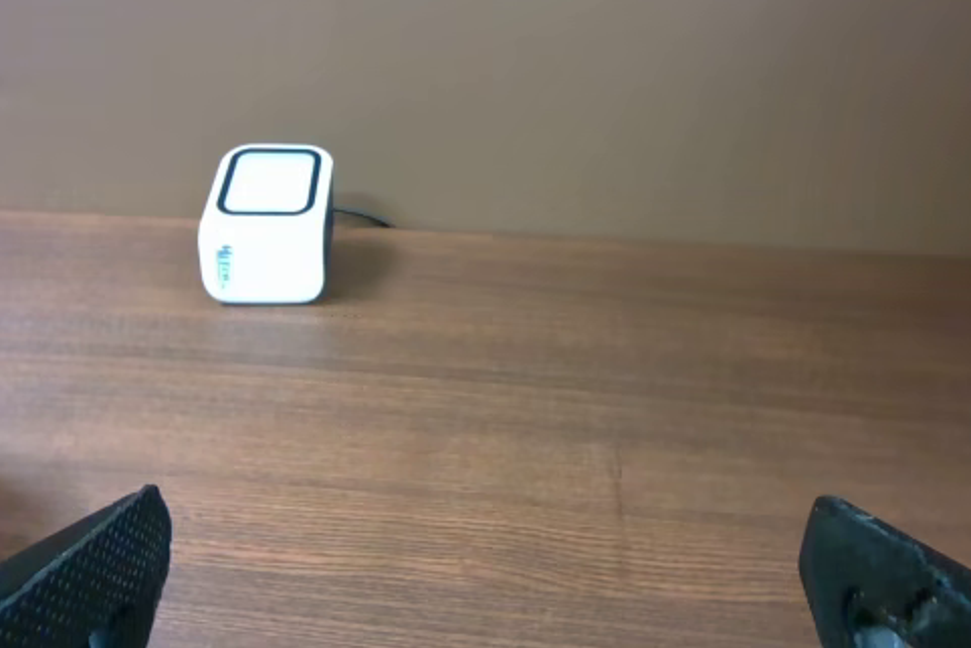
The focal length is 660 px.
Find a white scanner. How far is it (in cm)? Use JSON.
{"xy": [265, 219], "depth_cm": 47.9}
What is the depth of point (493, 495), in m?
0.334
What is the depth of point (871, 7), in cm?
53.0
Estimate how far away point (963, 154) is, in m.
0.587
